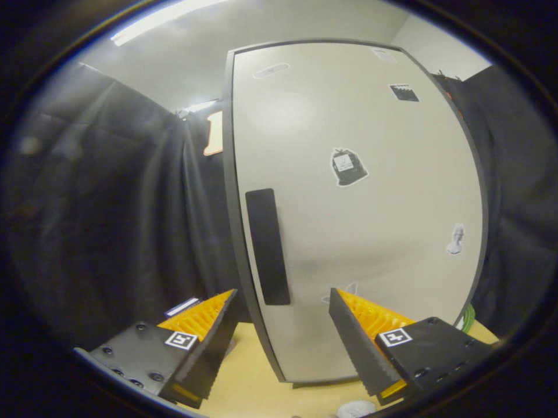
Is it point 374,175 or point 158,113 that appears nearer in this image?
point 374,175

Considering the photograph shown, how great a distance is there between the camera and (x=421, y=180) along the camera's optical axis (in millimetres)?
186

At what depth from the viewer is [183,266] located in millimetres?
816

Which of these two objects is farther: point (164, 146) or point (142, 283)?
point (164, 146)

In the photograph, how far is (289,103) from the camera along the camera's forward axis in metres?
0.22

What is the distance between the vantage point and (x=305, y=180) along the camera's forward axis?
0.22m

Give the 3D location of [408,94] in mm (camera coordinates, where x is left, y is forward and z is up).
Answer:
(-189, 183, 203)

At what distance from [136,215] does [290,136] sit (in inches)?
29.53

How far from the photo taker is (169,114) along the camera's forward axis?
87.6cm

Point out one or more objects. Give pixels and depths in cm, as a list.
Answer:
- small dark square [404, 92]: 18.4 cm
- shoe cabinet door [365, 232]: 20.4 cm

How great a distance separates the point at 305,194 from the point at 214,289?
0.92 meters

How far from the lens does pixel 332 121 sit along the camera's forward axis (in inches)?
8.28

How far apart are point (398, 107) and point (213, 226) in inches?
35.71

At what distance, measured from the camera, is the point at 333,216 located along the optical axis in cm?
21.2

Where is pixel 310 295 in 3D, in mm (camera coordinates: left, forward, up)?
(-40, 219, -127)

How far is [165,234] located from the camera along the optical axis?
0.78 meters

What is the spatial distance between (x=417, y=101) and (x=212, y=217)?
0.93 m

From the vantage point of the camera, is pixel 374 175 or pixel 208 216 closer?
pixel 374 175
